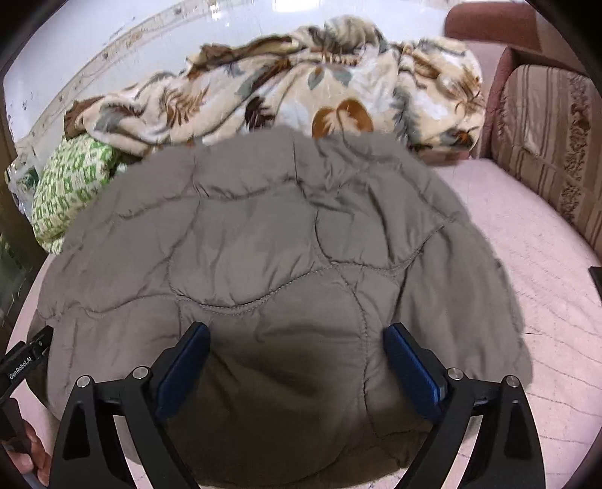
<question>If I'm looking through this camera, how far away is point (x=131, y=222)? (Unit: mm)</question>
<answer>That's 154 mm.</answer>
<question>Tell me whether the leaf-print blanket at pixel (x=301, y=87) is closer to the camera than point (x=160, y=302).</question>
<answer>no</answer>
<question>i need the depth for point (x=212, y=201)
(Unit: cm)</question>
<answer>Roughly 17.2 cm from the viewpoint.</answer>
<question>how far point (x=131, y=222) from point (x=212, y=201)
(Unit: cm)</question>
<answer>The distance is about 7.4 cm.</answer>
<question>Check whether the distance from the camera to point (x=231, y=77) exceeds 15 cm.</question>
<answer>yes</answer>
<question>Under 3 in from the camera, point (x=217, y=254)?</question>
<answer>no</answer>
